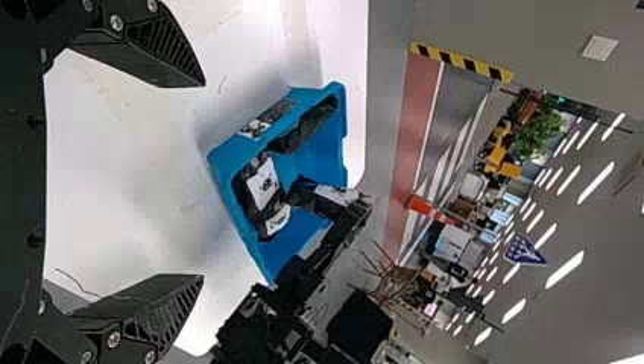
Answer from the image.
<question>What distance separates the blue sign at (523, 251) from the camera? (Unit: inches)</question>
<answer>about 163.2 inches</answer>
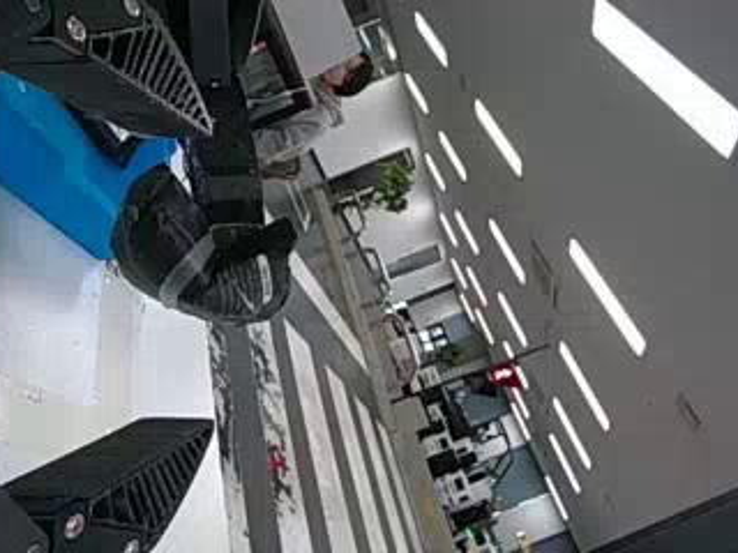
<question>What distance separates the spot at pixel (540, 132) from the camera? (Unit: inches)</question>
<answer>about 181.8 inches</answer>
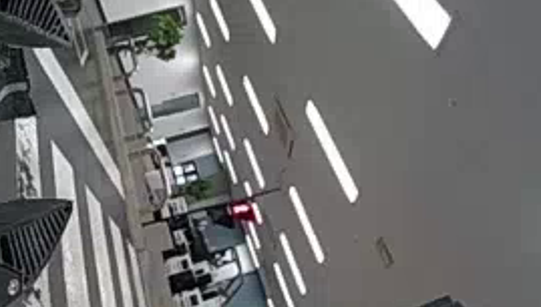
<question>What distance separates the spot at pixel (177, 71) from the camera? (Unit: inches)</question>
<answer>about 311.5 inches</answer>
